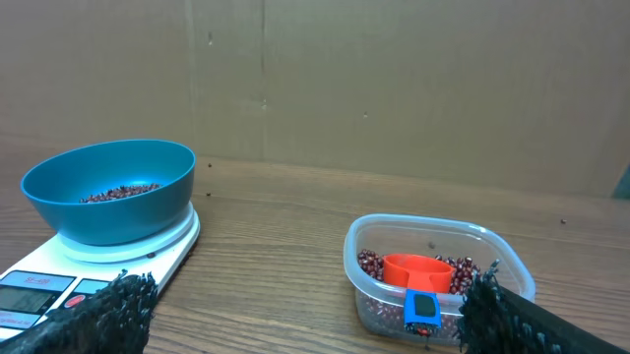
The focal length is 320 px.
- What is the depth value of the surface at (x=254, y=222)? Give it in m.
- Its depth is about 0.45 m.
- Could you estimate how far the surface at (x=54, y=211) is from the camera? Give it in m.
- Somewhere near 0.28 m.
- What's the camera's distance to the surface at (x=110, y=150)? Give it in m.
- It's about 0.41 m away.
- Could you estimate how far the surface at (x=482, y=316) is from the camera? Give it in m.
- About 0.09 m.
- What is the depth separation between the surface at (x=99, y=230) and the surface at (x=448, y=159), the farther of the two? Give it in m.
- 0.29 m more distance.
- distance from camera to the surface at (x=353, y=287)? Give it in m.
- Roughly 0.34 m.
